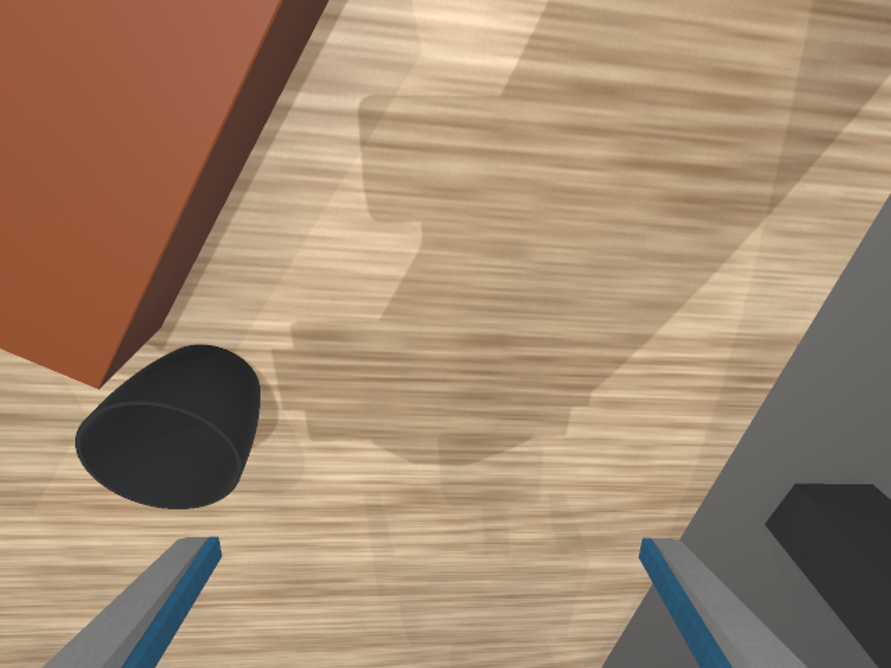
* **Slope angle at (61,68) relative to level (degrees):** 0°
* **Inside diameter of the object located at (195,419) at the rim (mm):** 58 millimeters
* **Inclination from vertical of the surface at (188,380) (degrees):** 4°
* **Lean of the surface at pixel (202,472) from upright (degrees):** 5°
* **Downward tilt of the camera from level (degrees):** 59°
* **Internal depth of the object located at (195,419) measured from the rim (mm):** 48 millimeters
